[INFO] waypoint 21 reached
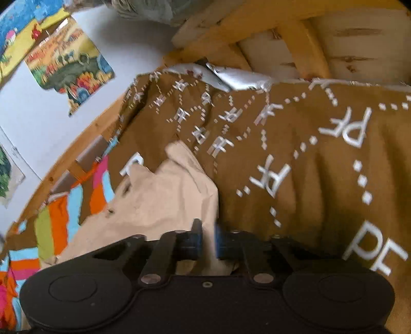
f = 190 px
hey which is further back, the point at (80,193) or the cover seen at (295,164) The point at (80,193).
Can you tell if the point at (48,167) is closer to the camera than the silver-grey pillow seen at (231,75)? Nope.
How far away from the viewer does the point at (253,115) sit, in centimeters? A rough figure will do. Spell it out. Twenty-one centimetres.
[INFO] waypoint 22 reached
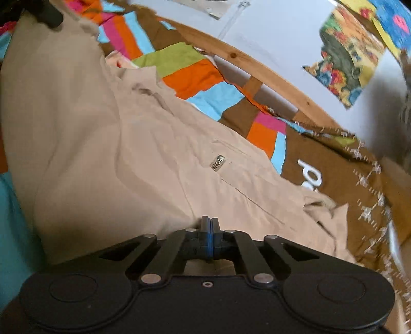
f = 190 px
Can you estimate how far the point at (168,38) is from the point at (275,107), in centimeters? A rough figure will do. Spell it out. Thirty-nine centimetres.
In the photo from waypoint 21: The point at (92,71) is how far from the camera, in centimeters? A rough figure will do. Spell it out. Fifty-three centimetres.
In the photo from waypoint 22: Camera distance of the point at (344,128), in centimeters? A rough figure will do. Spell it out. Fifty-seven centimetres.
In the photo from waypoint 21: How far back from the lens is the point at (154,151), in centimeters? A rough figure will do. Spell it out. Thirty-nine centimetres.
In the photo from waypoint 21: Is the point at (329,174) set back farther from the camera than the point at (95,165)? Nope.
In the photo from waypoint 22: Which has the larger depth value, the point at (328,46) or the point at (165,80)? The point at (328,46).
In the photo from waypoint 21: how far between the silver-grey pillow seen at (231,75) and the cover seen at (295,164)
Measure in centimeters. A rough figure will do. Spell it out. Twenty-eight centimetres.
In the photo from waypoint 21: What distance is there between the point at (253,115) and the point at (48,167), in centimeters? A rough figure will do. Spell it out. Eighty centimetres.
